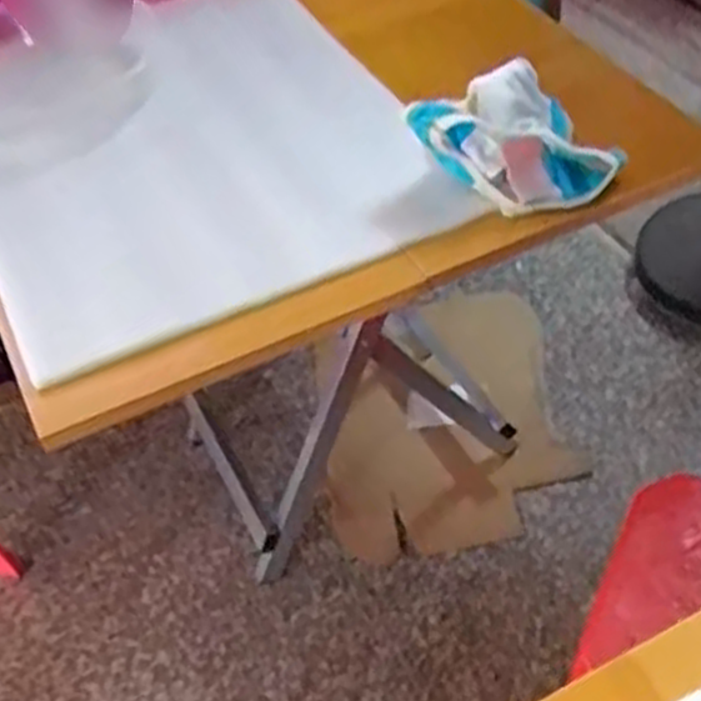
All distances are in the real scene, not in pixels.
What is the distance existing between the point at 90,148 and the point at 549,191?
46.9 cm

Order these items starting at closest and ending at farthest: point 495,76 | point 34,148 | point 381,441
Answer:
point 495,76, point 34,148, point 381,441

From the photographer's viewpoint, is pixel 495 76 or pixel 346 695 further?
pixel 346 695

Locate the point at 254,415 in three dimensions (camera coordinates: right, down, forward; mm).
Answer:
(-135, 95, 1369)

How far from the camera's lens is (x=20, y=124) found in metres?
0.97

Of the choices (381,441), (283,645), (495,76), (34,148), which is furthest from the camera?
(381,441)

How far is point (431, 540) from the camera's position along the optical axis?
1.16m

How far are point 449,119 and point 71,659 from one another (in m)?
0.77

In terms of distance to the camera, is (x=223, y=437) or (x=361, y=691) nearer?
(x=361, y=691)

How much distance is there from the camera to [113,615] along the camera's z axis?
1176mm

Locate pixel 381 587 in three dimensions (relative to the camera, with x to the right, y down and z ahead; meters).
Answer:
(0.038, 0.287, 1.122)

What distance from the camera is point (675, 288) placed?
1441mm

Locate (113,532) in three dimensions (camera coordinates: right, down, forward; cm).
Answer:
(-30.8, 24.1, 125.9)

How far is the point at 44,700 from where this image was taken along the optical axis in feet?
3.56

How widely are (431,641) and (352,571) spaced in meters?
0.14

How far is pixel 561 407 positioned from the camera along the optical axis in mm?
1294

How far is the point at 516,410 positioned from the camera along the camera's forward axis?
1.30 m

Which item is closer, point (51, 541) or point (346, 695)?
point (346, 695)

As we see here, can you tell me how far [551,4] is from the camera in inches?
60.00

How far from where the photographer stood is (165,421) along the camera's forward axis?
136.1cm

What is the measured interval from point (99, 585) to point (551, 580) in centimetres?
57.1

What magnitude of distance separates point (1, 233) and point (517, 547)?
26.83 inches

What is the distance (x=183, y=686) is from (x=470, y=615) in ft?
1.11
